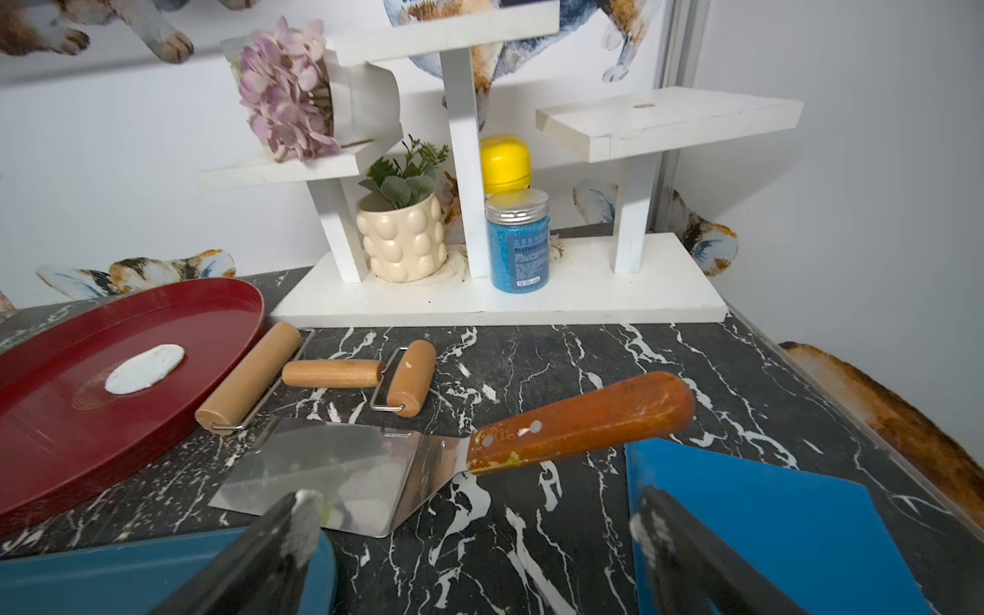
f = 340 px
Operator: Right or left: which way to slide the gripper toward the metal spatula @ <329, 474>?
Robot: Left.
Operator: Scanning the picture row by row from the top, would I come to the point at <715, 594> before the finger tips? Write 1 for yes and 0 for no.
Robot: 0.
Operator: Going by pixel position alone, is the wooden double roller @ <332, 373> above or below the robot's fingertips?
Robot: Above.
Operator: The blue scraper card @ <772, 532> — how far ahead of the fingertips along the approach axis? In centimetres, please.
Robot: 4.8 cm.
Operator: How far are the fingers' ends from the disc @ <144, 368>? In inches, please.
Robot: 17.2 in.
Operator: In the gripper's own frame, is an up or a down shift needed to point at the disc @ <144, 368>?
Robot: Down.
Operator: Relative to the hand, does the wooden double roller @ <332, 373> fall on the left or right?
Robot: Left.
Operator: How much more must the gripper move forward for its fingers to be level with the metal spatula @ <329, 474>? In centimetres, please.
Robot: 10.7 cm.
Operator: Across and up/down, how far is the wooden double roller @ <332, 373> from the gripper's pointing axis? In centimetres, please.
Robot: Left by 12.4 cm, down by 8.6 cm.
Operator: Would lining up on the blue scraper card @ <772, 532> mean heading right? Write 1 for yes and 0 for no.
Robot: 1
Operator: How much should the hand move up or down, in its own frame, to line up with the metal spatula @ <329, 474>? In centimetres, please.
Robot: Down by 11.8 cm.
